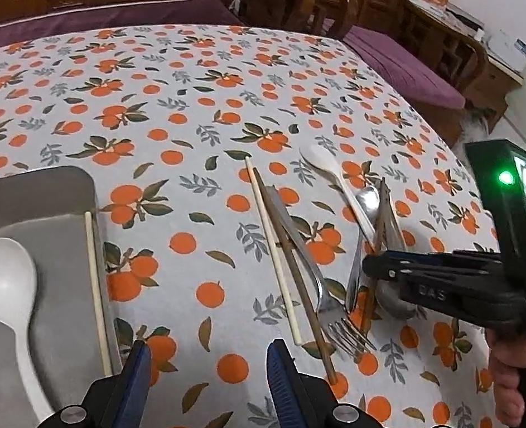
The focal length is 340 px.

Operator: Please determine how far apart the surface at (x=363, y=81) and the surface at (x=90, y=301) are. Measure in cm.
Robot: 58.3
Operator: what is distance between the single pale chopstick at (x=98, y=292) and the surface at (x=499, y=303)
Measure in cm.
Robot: 25.7
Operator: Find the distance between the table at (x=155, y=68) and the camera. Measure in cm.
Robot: 44.2
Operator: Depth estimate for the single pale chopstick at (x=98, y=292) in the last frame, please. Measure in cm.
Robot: 21.7
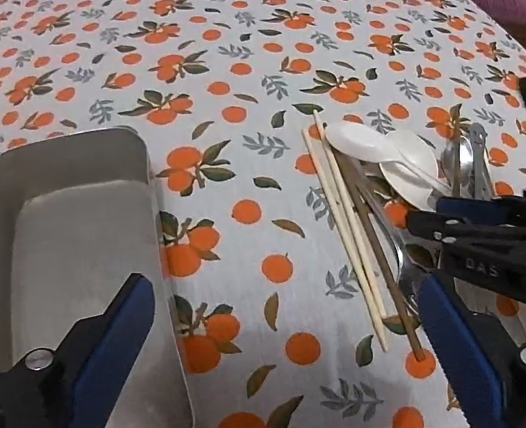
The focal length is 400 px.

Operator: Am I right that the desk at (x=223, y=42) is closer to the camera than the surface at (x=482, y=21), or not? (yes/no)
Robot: Yes
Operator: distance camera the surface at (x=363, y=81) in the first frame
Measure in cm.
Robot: 59.4
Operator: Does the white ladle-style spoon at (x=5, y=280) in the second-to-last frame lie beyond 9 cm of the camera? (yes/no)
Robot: Yes
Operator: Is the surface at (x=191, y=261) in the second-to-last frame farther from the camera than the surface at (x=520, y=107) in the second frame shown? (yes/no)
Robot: No
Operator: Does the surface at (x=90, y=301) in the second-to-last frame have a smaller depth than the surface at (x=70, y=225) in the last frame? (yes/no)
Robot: Yes
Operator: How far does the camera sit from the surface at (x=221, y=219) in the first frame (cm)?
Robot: 29.3
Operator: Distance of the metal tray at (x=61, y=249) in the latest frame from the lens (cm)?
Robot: 25.9
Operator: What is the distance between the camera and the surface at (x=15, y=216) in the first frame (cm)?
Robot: 22.7
